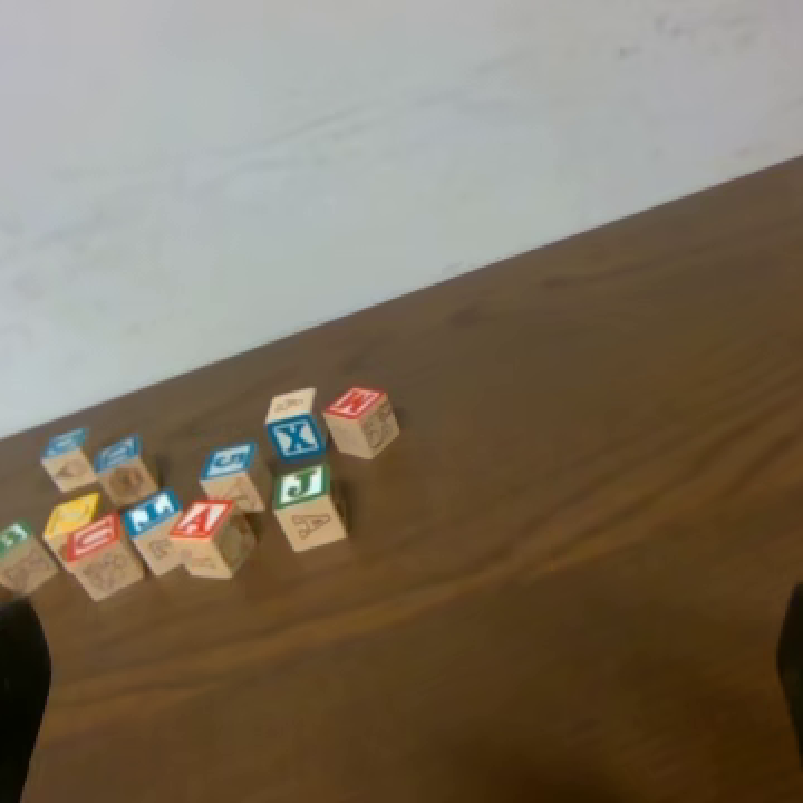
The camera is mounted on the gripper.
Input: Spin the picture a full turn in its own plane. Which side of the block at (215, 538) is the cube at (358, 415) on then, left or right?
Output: right
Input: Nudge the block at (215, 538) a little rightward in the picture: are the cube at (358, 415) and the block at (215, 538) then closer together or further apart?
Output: closer together
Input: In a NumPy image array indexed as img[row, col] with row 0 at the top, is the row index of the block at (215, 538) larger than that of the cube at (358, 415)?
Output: yes
